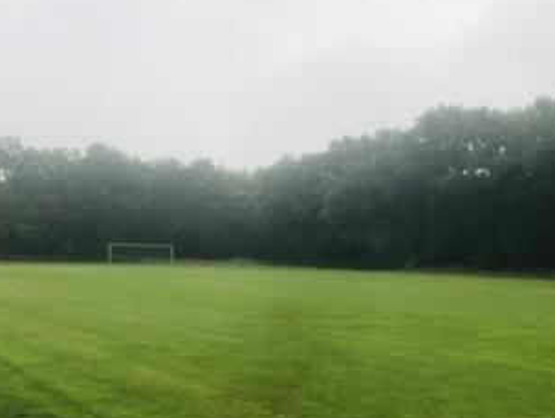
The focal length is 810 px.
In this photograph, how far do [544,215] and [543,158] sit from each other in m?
4.37

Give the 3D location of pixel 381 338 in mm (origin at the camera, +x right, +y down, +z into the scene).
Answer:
(1994, 2474, 15273)

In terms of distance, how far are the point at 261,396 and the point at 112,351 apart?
4335 mm

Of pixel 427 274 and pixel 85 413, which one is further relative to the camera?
pixel 427 274

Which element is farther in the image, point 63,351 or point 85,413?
point 63,351

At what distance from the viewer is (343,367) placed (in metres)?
11.6

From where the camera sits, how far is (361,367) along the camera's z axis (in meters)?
11.6

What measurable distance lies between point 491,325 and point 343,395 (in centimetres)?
953

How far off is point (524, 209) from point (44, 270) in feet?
123

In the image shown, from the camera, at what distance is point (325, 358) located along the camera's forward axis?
12.4 m

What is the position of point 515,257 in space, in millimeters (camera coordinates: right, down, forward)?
(19430, 4026, 66022)

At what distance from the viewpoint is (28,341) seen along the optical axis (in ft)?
45.2

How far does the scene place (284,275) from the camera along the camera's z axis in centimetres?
5214

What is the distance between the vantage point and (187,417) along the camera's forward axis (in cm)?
797

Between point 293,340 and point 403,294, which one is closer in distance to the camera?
point 293,340

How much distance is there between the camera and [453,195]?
72353mm

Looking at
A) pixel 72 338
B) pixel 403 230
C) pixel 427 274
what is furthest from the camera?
pixel 403 230

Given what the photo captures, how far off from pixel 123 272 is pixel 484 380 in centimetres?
4326

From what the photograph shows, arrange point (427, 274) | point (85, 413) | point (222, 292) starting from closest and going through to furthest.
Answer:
point (85, 413) < point (222, 292) < point (427, 274)

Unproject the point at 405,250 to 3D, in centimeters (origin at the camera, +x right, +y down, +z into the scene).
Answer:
(1231, 403, 7766)

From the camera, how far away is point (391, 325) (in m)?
17.8

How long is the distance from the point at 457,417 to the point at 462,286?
31098 millimetres

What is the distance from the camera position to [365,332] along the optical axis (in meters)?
16.2
